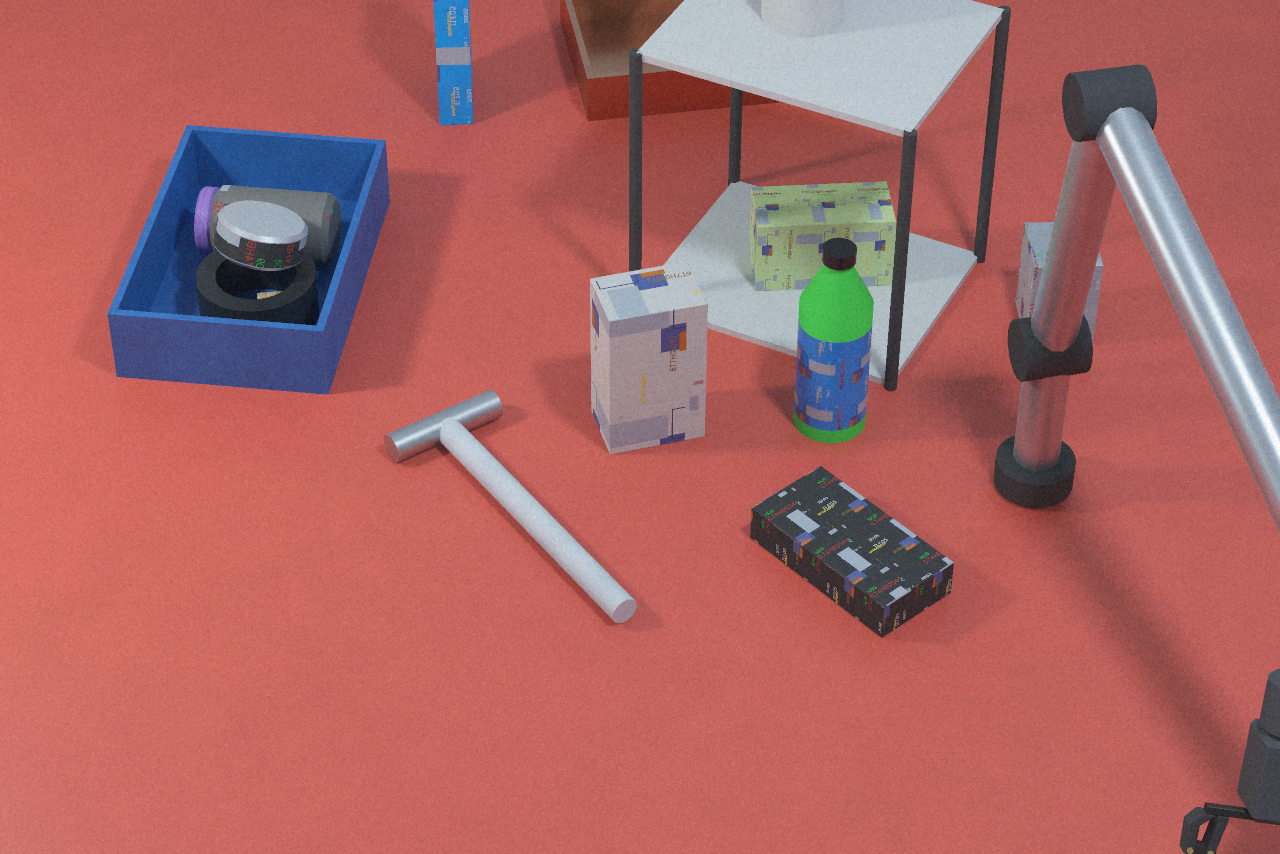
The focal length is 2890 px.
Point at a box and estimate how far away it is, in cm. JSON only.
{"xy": [814, 220], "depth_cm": 272.2}
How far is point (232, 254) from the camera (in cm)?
267.8
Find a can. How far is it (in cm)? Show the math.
Pixel: (260, 235)
Edges: (216, 227), (305, 244)
Size in the image = sqrt((305 - 216)^2 + (244 - 227)^2) = 91 px
Physical size: about 8.4 cm
Distance from the camera = focal length * physical size / size in the image = 2890 * 8.4 / 91 = 266.8 cm
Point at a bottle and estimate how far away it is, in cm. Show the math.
Pixel: (833, 348)
Edges: (797, 338), (870, 342)
Size in the image = sqrt((870 - 797)^2 + (342 - 338)^2) = 73 px
Physical size: about 6.4 cm
Distance from the camera = focal length * physical size / size in the image = 2890 * 6.4 / 73 = 253.4 cm
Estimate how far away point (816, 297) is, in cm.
252.3
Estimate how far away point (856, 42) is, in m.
2.58
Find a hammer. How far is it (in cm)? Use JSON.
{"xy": [509, 493], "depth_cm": 252.3}
